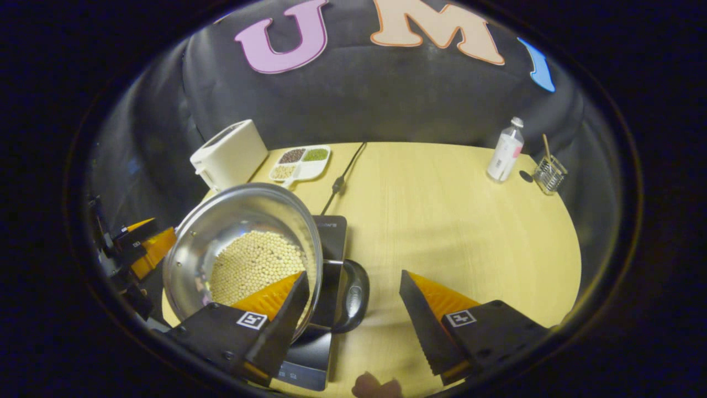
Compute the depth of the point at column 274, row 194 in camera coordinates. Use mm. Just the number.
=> 212
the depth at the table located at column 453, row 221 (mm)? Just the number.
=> 295
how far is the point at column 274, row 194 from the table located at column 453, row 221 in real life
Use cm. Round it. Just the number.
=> 31
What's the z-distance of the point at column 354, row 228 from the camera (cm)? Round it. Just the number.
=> 32
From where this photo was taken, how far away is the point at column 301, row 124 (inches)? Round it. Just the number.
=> 18
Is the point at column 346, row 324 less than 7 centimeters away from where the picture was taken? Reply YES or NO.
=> NO.
